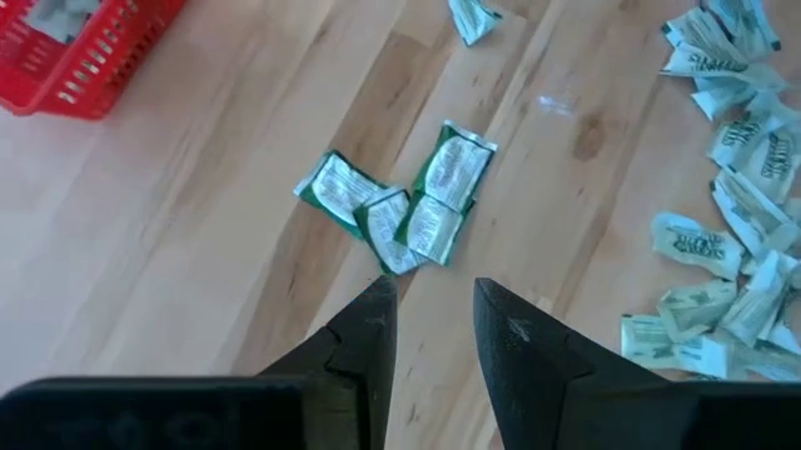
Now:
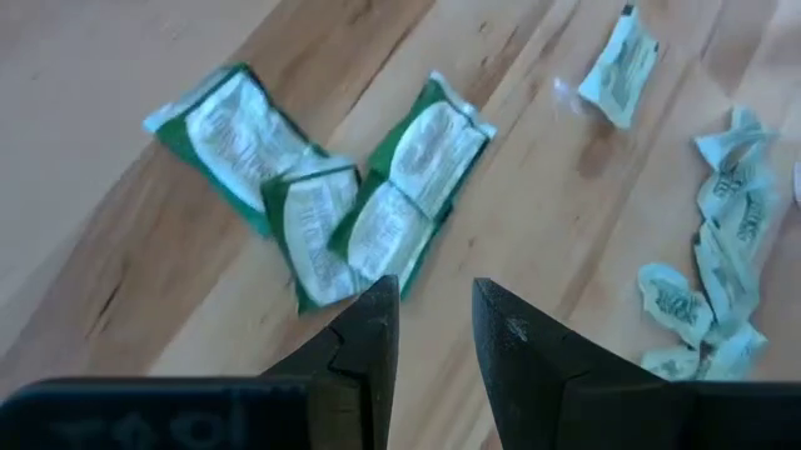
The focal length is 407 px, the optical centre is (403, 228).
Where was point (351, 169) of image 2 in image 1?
[402, 192]
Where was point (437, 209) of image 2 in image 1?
[462, 205]
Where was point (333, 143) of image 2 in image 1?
[390, 179]
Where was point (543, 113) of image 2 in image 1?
[535, 122]
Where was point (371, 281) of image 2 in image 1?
[425, 256]
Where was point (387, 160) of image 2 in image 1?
[423, 182]
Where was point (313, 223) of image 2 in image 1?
[385, 227]
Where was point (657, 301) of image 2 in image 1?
[675, 244]
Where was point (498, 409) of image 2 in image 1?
on the gripper
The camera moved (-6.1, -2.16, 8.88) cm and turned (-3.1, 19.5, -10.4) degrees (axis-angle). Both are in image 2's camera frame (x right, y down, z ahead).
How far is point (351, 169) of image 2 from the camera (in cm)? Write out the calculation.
In image 1: (402, 192)
Lens distortion: small
Corrected for the turn = (402, 192) rotated by (3.1, -19.5, 10.4) degrees = (267, 154)
Parallax in x = 267 - 351 = -84 px
Pixels from centre = 267 - 403 = -136 px
Depth = (focal length · move right - pixels from centre · move ahead) / parallax = (407 · (-6.1) - (-136) · 8.88) / (-84) = (-2482.7 - (-1207.68)) / (-84) = -1275.02 / (-84) = 15.2 cm
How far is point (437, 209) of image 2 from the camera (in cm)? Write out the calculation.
In image 1: (462, 205)
Lens distortion: small
Corrected for the turn = (462, 205) rotated by (3.1, -19.5, 10.4) degrees = (328, 181)
Parallax in x = 328 - 437 = -109 px
Pixels from centre = 328 - 403 = -75 px
Depth = (focal length · move right - pixels from centre · move ahead) / parallax = (407 · (-6.1) - (-75) · 8.88) / (-109) = (-2482.7 - (-666)) / (-109) = -1816.7 / (-109) = 16.7 cm
